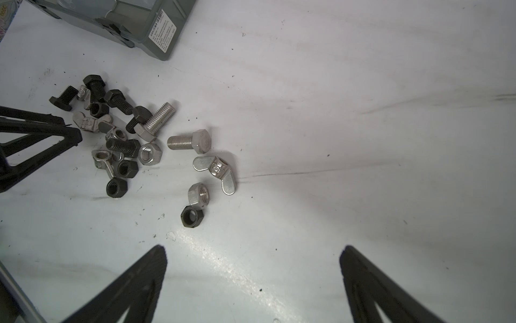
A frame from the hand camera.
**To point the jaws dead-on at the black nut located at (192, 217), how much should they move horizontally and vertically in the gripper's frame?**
Left 0.066 m, down 0.066 m

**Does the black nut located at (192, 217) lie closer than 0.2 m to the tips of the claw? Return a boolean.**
True

